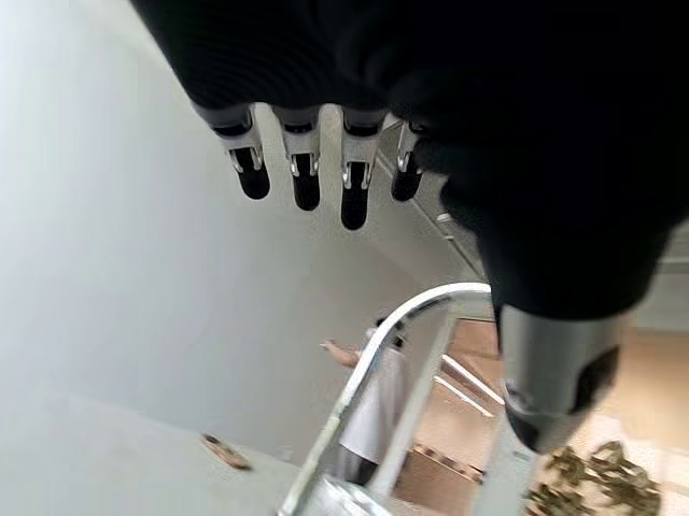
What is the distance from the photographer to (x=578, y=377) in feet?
0.220

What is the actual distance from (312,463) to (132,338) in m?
1.291

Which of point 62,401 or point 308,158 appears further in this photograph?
point 62,401

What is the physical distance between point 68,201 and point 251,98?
145.9 centimetres

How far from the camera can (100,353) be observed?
4.233 feet

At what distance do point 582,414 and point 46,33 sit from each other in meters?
1.667

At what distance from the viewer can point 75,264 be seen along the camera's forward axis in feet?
3.956

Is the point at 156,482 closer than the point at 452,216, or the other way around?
the point at 452,216

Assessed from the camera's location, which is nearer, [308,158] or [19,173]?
[308,158]

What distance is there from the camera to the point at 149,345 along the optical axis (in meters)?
1.378

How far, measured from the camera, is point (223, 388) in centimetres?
156.9

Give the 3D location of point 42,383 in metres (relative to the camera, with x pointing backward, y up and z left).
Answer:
(-0.717, -0.228, 0.653)

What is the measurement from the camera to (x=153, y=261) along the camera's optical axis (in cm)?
134.0

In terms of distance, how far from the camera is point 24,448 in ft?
1.499

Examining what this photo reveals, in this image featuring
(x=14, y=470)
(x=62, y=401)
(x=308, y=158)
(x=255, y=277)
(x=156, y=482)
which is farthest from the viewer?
(x=255, y=277)

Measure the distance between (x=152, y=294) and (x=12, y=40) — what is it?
3.035 ft

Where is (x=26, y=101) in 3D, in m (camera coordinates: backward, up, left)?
(-1.081, 0.570, 1.046)

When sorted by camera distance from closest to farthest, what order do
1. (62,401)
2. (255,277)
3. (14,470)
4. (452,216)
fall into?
(452,216), (14,470), (62,401), (255,277)

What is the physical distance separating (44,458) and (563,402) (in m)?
0.650

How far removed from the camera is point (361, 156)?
17.5 centimetres

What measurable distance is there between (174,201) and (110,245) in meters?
0.282

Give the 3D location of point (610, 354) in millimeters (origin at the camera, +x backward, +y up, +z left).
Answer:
(-64, -15, -50)

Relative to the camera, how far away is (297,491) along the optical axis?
1.113ft
